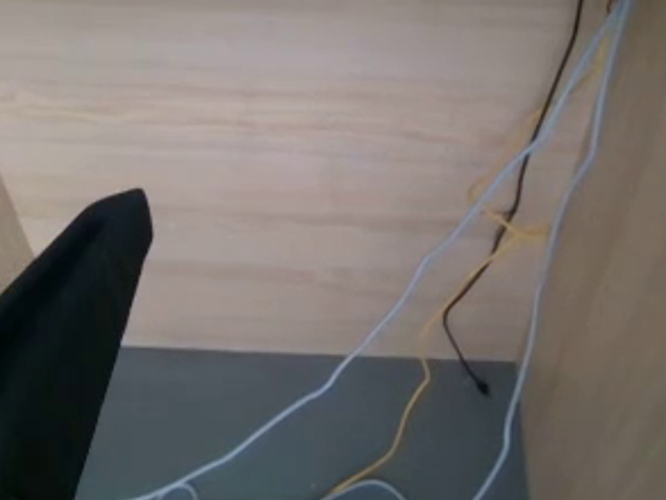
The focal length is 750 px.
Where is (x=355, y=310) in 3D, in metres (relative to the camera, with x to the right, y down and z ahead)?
(0.039, 0.093, 1.185)

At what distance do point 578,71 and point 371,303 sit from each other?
1.606 feet

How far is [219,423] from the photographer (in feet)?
3.921

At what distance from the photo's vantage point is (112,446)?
1184 mm

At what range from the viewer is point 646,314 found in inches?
27.65

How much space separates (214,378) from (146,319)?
0.470 ft

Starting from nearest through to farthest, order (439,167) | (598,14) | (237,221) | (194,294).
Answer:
1. (598,14)
2. (439,167)
3. (237,221)
4. (194,294)

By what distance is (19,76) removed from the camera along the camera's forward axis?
92.2 centimetres

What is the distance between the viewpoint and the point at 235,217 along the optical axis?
1.061 metres

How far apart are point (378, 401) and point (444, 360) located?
13.1 cm

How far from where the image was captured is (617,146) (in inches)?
31.52

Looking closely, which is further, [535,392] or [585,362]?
[535,392]

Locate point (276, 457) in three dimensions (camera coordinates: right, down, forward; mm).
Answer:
(-81, 310, 1157)

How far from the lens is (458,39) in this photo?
2.741 feet

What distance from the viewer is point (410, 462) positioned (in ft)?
3.749

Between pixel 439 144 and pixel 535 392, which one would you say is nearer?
pixel 439 144

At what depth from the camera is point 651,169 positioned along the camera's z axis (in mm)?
705

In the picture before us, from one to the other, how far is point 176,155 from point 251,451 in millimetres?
462

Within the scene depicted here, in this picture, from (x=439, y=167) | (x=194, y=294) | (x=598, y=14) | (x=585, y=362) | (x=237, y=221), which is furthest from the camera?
(x=194, y=294)

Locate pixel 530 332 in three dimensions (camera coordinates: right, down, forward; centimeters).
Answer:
(29.8, 12.4, 113.1)

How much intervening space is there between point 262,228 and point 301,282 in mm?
121

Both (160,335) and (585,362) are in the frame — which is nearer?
(585,362)

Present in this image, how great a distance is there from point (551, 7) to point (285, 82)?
0.309 meters
